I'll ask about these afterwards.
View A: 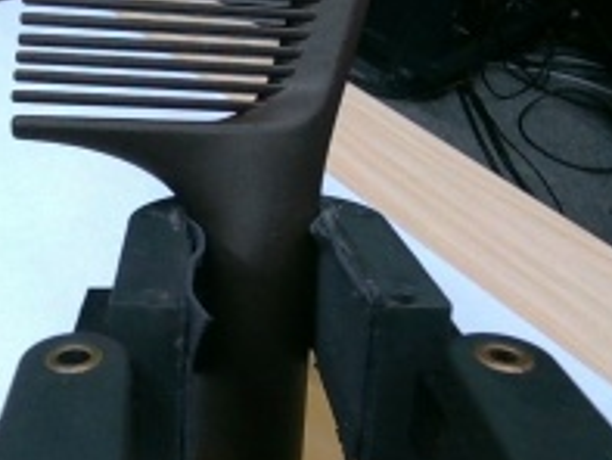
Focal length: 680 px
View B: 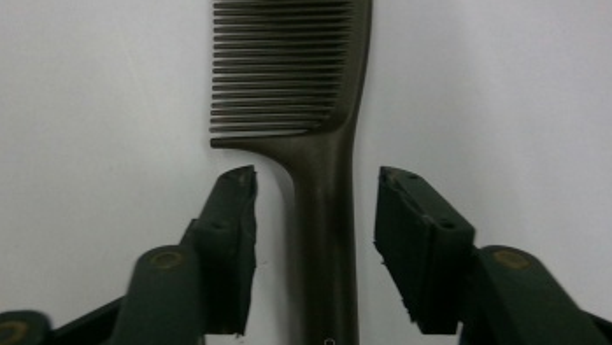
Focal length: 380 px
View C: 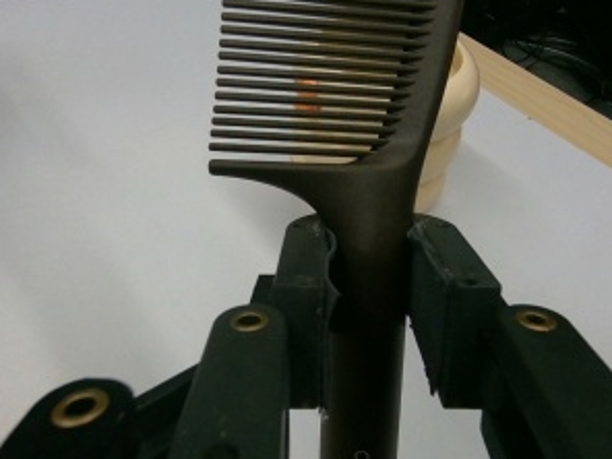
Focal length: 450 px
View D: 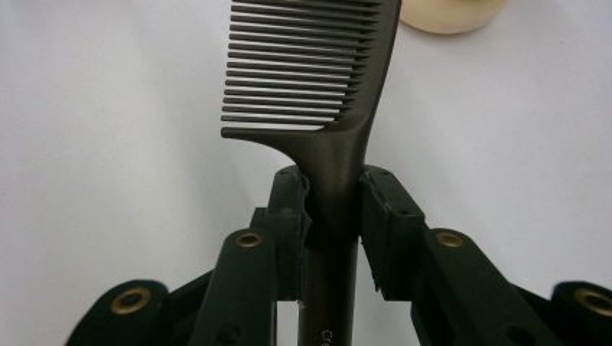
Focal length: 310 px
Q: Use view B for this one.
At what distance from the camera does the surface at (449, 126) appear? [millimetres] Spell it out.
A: one hundred thirty-six millimetres
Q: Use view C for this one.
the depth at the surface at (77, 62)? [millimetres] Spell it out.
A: three hundred eighty-seven millimetres
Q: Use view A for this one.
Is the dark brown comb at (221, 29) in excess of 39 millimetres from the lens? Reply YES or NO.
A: YES
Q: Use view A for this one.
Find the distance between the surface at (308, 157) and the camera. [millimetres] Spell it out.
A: ninety-one millimetres
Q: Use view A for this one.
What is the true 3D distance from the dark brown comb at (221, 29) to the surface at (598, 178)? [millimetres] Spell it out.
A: one thousand five hundred twenty-two millimetres
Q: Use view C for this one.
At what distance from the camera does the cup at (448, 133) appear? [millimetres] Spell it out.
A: two hundred thirty-one millimetres
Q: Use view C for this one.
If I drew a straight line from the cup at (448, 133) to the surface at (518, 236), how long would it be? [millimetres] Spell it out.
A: ninety-nine millimetres
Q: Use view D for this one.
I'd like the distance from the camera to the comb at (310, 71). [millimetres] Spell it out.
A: eighty-three millimetres
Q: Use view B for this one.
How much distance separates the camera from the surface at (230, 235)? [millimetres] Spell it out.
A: seventy-one millimetres
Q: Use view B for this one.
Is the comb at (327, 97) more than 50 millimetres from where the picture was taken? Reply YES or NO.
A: YES
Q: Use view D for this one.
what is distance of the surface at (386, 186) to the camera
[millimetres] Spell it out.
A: seventy-nine millimetres
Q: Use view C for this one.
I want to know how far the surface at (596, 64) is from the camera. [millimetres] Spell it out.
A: one thousand five hundred six millimetres
